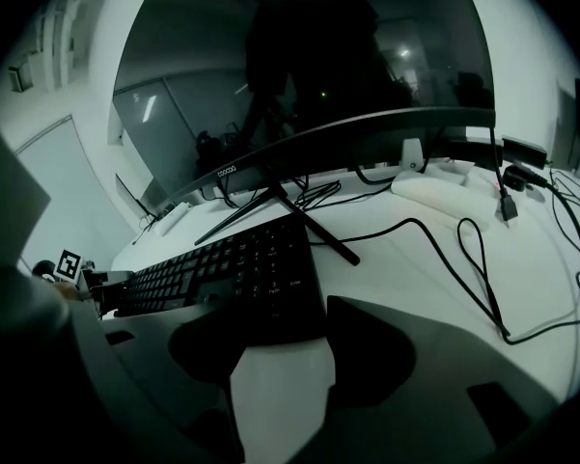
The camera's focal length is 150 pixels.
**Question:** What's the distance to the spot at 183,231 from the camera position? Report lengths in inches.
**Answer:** 16.9 inches

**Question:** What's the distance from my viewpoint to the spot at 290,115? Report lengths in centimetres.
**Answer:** 11.7 centimetres

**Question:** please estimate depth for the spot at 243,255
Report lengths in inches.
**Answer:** 6.2 inches

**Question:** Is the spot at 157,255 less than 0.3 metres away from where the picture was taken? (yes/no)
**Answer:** no

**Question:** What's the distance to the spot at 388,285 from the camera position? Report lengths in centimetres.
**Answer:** 10.9 centimetres

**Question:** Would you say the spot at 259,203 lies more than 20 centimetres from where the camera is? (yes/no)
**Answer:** yes

